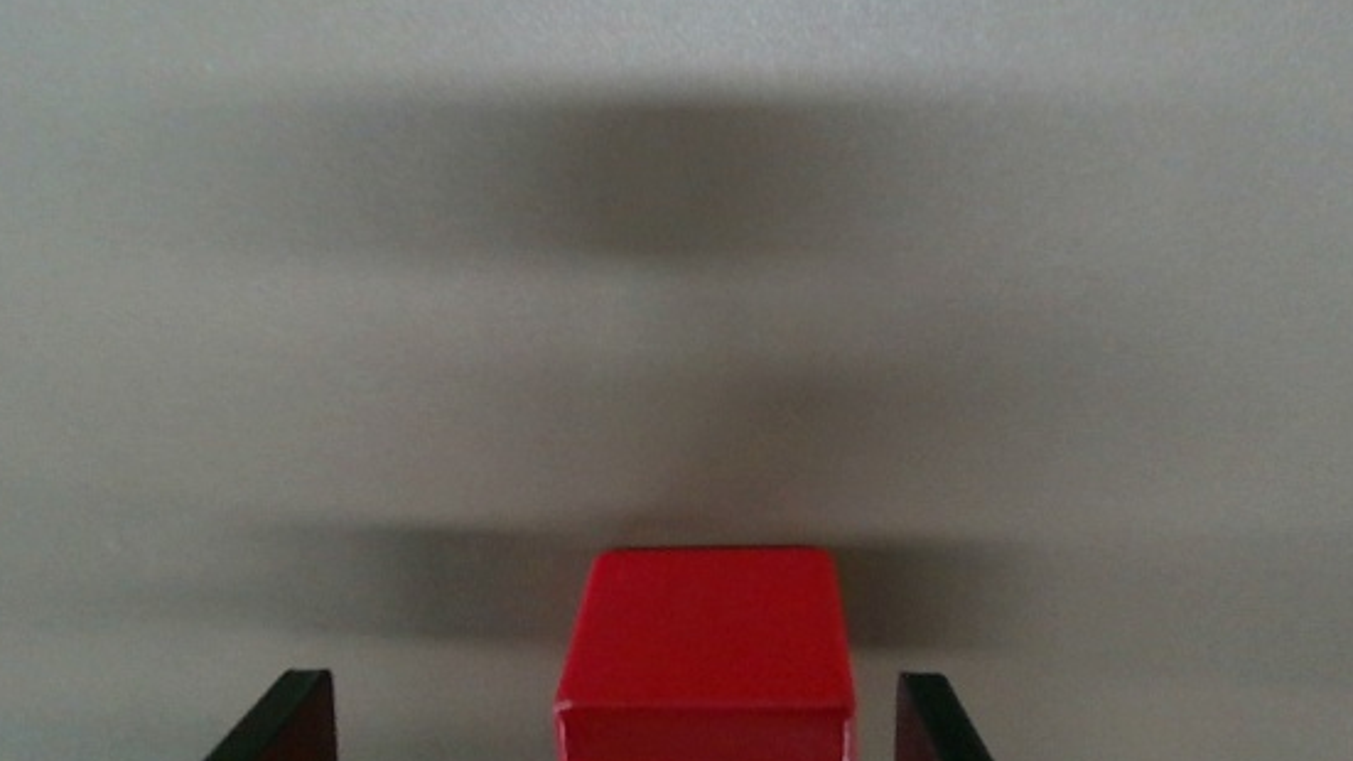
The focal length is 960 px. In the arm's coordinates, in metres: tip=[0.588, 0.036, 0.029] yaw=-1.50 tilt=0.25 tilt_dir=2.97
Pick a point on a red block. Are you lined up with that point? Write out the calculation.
Red block: at (705, 718)
Where the gripper would land: (618, 694)
Offset right in the picture ≈ 0.015 m
Offset up in the picture ≈ 0.006 m (as if seen from straight overhead; perspective puts the point's pixel below the landing spot)
Picture right, in the arm's axes = (cos(yaw), sin(yaw)) = (cos(-1.50), sin(-1.50)) = (0.071, -0.997)
Picture up, in the arm's axes = (-sin(yaw), cos(yaw)) = (0.997, 0.071)
Move = offset right × picture right + offset up × picture up = 0.015 × (0.071, -0.997) + 0.006 × (0.997, 0.071) = (0.007, -0.015) m
New position = tip + move = (0.588, 0.036) + (0.007, -0.015) = (0.595, 0.021) m
Distance to move = √(0.007² + (-0.015)²) = 0.017 m
Lined up (within 0.02 m)? 0.017 < 0.02, so yes
